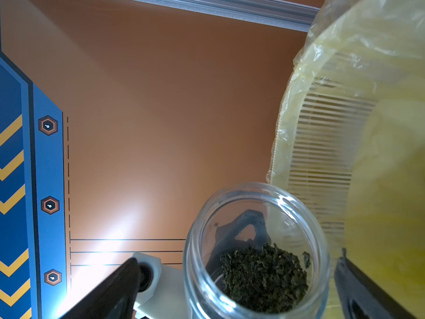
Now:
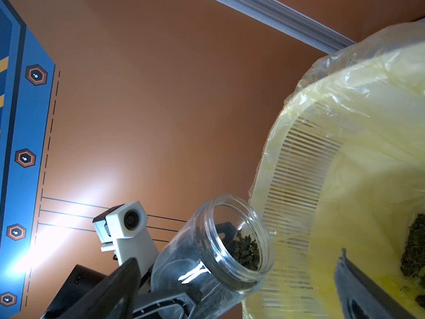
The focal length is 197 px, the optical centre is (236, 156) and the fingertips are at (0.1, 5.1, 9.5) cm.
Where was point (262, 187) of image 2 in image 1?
[281, 170]
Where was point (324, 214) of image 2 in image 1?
[361, 190]
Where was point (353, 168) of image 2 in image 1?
[394, 130]
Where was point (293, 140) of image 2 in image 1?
[311, 108]
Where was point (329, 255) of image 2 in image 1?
[371, 235]
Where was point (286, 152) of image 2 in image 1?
[304, 125]
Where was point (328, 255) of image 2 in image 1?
[370, 235]
